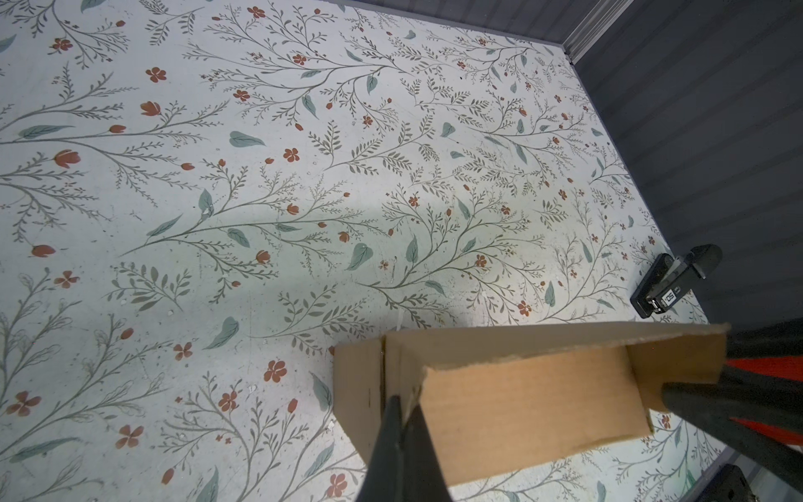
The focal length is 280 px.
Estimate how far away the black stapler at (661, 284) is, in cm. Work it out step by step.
Real span ≈ 14.8 cm
Edge pixels: (634, 308), (708, 244)
Apparent span = √((708 - 634)² + (308 - 244)²) = 98 px
Distance = focal length · real span / apparent span = 280 · 14.8 / 98 = 42.3 cm
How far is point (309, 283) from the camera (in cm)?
26.0
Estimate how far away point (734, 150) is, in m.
0.465
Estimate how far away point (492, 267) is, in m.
0.343
